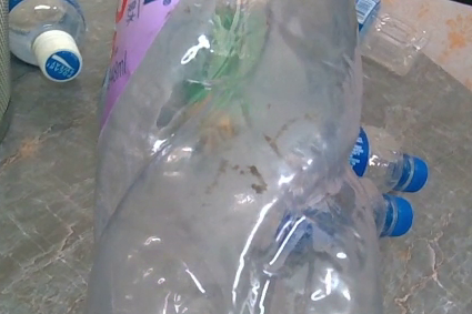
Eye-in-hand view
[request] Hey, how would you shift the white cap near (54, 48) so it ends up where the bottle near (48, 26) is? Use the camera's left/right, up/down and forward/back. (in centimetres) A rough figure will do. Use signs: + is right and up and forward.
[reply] [-1, 2, 1]
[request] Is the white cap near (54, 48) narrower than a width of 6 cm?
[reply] yes
